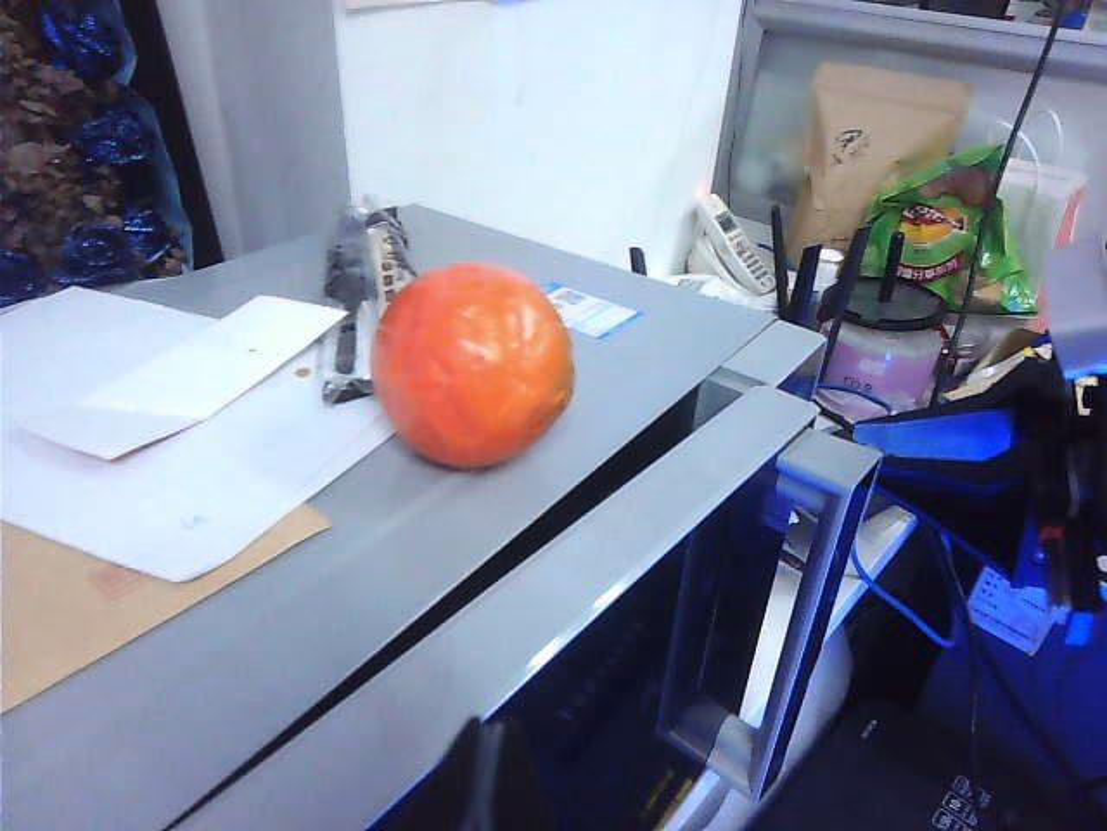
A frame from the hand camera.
More than 17 cm wide: is that true of the orange at (471, 345)?
A) No
B) Yes
Answer:
A)
Need depth of the orange at (471, 345) from the camera.
A) 138.5 cm
B) 26.8 cm
C) 46.3 cm
D) 80.1 cm
Answer:
B)
